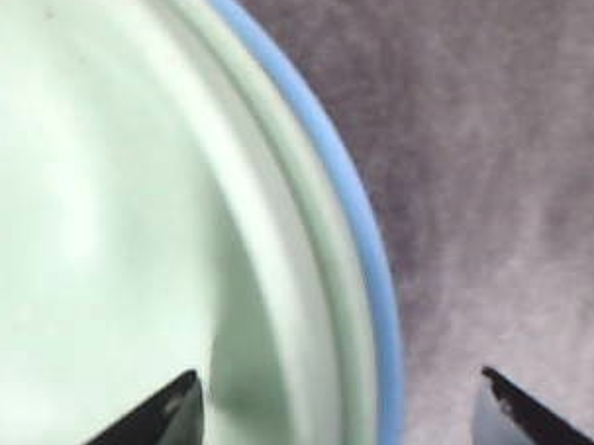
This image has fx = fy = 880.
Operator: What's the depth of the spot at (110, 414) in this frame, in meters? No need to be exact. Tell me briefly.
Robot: Looking through the camera, the spot at (110, 414) is about 0.16 meters away.
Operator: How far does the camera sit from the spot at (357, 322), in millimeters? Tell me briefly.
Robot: From the viewpoint of this photo, the spot at (357, 322) is 112 millimeters away.
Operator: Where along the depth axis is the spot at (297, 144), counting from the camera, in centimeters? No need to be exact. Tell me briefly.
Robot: Looking through the camera, the spot at (297, 144) is about 11 centimeters away.
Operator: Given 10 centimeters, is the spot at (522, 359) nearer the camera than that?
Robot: Nope.
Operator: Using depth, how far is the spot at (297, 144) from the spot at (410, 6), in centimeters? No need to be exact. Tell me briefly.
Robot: Straight-line distance, the spot at (297, 144) to the spot at (410, 6): 6 centimeters.
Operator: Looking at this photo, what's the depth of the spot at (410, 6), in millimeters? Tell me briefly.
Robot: Relative to the camera, the spot at (410, 6) sits at a depth of 164 millimeters.
